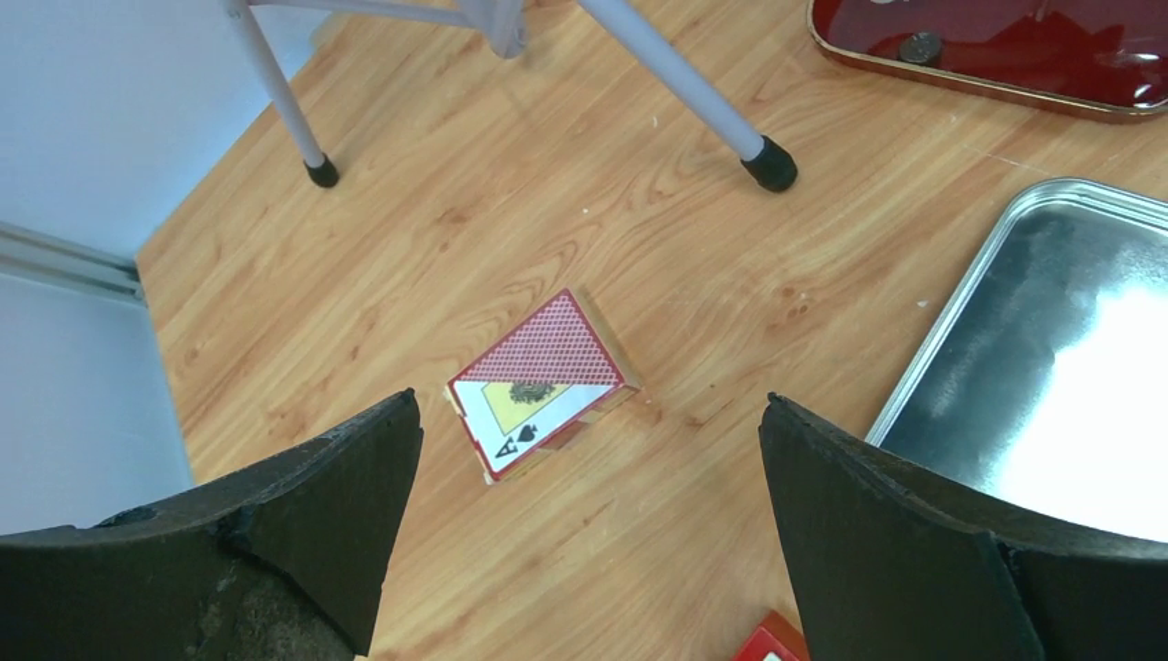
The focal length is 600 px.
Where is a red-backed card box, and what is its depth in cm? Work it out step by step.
Location: (548, 379)
Edge pixels: (500, 340), (571, 436)
Size in the image = sqrt((571 - 500)^2 + (436 - 340)^2) = 119 px
Physical size: about 6.7 cm
Distance = focal length * physical size / size in the image = 600 * 6.7 / 119 = 33.8 cm
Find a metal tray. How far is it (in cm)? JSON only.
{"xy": [1028, 405], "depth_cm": 23.6}
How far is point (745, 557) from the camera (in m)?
0.271
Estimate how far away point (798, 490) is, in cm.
12.3
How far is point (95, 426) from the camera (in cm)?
46.7
